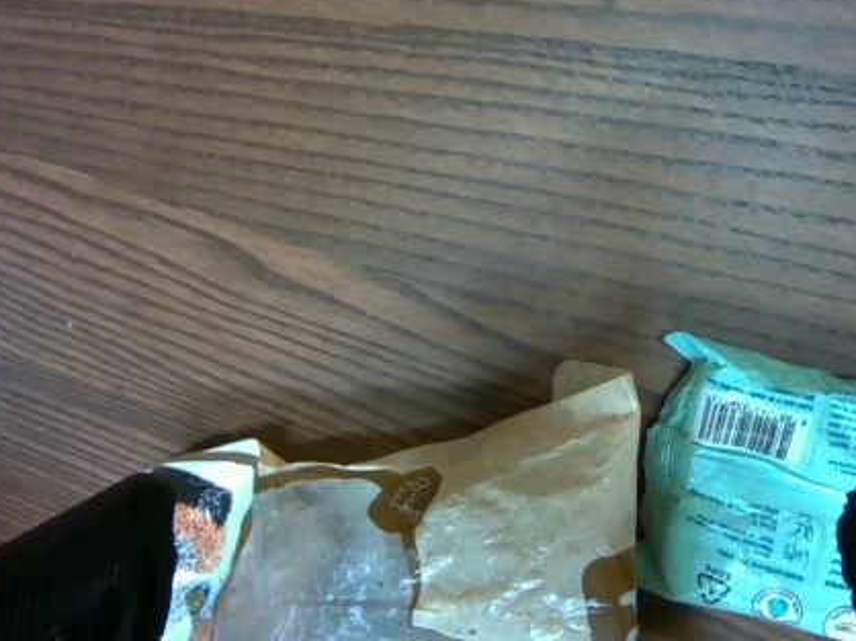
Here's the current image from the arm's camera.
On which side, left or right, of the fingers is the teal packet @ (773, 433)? Right.
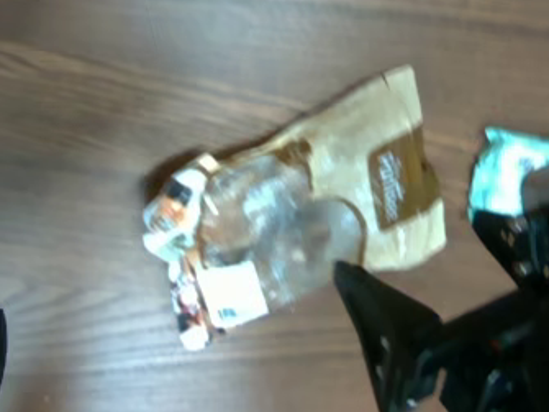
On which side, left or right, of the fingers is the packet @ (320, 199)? Right.
